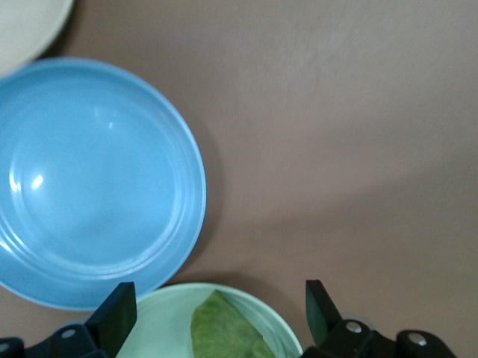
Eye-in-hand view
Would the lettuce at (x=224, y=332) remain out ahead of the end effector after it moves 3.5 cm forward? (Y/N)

Y.

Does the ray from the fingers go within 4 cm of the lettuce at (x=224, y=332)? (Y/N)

N.

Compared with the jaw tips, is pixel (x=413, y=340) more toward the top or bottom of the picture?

Bottom.

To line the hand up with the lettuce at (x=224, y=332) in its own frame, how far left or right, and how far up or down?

Left by 0.3 cm and down by 8.4 cm.

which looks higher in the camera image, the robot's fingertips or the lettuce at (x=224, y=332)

The robot's fingertips.

